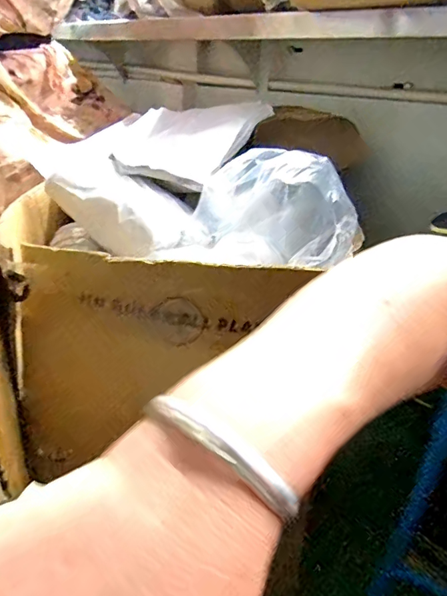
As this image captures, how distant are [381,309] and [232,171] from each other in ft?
1.473

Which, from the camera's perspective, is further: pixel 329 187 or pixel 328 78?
pixel 328 78

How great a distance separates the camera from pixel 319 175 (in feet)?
1.696

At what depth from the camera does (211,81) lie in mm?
1056

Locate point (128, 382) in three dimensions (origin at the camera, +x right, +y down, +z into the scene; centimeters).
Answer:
(-9.7, 8.6, 49.0)

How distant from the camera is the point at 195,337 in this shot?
465 mm

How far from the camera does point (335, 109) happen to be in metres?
0.972

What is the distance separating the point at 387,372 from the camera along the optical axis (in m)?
0.168

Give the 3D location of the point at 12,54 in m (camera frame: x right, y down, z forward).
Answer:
(-0.415, -0.481, 0.903)

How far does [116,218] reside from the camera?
581 mm

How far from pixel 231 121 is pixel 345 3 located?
0.787 feet

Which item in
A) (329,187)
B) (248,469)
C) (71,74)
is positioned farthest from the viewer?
(71,74)

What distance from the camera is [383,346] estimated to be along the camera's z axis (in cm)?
17.1

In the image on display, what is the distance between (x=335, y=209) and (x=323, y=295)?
343 mm

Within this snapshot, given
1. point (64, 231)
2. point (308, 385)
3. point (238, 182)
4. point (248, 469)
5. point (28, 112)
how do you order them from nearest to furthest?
point (248, 469) < point (308, 385) < point (238, 182) < point (64, 231) < point (28, 112)

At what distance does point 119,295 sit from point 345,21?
556mm

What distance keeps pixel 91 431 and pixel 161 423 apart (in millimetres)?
413

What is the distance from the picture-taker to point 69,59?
105.1cm

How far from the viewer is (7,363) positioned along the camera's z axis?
0.481 metres

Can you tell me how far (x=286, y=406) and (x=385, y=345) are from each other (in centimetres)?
5.1

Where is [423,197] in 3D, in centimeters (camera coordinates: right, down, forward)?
(42.7, -21.5, 95.4)

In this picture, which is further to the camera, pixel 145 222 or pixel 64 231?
pixel 64 231
